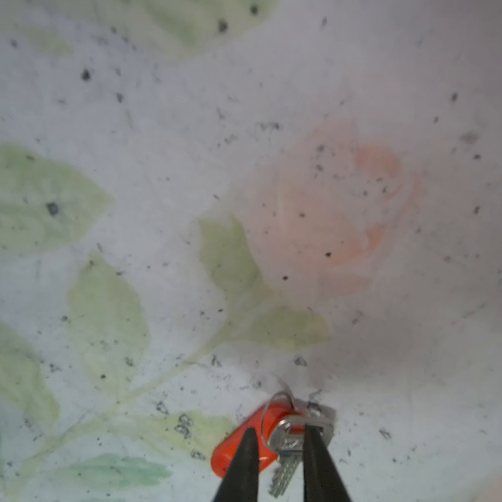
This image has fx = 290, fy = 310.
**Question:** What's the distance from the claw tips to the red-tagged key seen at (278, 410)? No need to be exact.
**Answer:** I'd put it at 2 cm.

